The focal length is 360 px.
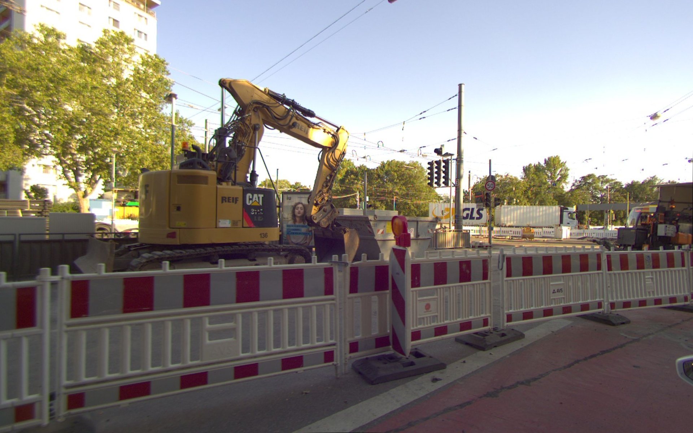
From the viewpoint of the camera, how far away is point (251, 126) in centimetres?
833

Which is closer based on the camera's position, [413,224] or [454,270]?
[454,270]

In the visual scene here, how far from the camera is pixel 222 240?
25.9ft

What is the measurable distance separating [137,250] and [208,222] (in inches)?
56.3

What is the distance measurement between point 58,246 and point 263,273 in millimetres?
4474

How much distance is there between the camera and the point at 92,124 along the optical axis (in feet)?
92.2

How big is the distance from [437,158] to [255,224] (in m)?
13.7

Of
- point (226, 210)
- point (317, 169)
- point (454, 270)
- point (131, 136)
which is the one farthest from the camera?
point (131, 136)

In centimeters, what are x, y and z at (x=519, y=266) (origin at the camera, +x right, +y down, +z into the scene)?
(227, 60, 473)

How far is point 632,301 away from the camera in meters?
5.75

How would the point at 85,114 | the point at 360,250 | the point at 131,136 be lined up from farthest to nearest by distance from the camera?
the point at 131,136 → the point at 85,114 → the point at 360,250

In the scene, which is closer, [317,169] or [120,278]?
[120,278]

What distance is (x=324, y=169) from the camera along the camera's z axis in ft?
32.7

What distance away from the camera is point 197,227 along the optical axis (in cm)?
673

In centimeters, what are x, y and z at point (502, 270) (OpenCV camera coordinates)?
(190, 61, 439)

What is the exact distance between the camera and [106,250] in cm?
577

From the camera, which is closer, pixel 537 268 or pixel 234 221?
pixel 537 268

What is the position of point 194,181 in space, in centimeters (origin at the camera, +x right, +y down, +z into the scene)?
(-290, -67, 665)

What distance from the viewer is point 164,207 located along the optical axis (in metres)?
6.70

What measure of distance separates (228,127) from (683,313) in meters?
8.98

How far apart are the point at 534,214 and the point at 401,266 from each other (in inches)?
1925

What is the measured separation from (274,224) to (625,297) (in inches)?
258

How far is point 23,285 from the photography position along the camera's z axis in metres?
6.67
